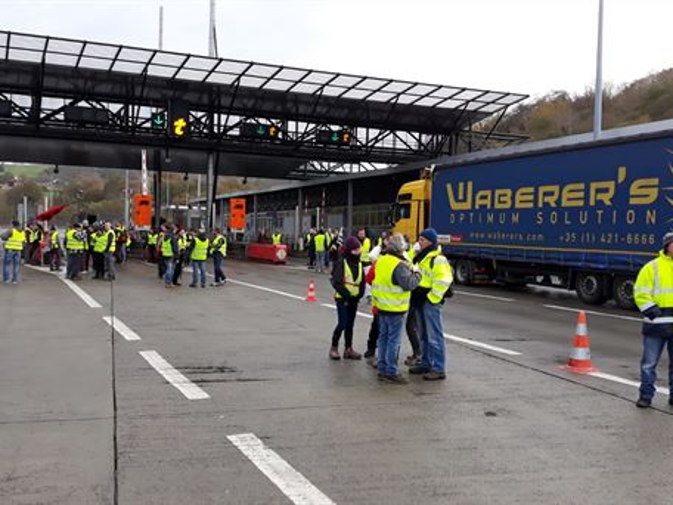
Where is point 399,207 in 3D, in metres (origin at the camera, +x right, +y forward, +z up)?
(2.12, 24.24, 1.53)

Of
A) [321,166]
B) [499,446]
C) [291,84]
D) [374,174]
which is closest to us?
[499,446]

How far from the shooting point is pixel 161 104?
105ft

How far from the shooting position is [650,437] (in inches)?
228

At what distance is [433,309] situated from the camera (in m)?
8.00

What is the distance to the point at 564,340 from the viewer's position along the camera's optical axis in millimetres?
11045

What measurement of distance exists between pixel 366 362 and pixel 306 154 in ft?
89.1

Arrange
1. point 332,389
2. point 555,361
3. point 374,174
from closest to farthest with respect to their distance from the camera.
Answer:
point 332,389 < point 555,361 < point 374,174

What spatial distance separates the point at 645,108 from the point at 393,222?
164ft

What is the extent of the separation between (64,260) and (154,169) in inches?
414

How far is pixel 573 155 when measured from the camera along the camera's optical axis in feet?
55.3

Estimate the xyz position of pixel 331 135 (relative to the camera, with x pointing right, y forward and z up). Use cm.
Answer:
(-25, 3399, 560)

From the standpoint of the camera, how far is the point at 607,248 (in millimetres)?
15761

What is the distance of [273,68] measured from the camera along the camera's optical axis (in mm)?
28625

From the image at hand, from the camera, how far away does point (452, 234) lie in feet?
70.6

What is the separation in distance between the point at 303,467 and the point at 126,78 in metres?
28.2

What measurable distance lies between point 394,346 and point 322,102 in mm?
27664

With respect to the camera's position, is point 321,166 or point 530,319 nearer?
point 530,319

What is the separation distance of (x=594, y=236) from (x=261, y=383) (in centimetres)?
1092

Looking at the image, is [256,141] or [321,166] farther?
[321,166]

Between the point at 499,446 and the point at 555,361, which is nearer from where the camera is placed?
the point at 499,446

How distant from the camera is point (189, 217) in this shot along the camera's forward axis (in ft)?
159

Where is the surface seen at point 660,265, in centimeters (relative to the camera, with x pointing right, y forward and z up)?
(311, 697, -12)
